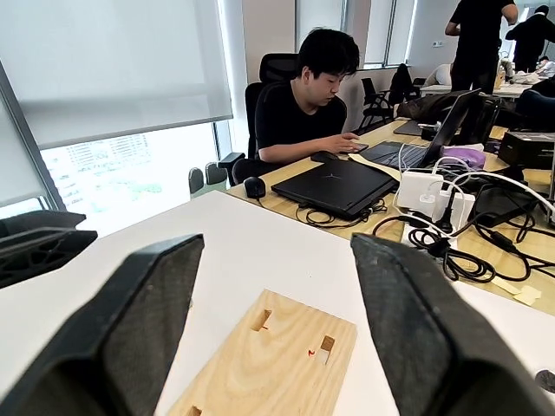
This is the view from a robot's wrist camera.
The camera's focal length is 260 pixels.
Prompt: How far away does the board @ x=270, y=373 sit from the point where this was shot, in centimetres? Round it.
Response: About 26 cm from the camera.

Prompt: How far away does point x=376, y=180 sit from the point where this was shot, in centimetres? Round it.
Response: Roughly 64 cm from the viewpoint.

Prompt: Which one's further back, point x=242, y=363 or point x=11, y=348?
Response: It would be point x=11, y=348.

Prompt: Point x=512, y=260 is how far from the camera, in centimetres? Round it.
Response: Roughly 41 cm from the viewpoint.

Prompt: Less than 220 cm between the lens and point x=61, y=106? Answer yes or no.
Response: yes

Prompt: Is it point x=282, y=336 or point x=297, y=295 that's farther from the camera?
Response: Farther: point x=297, y=295

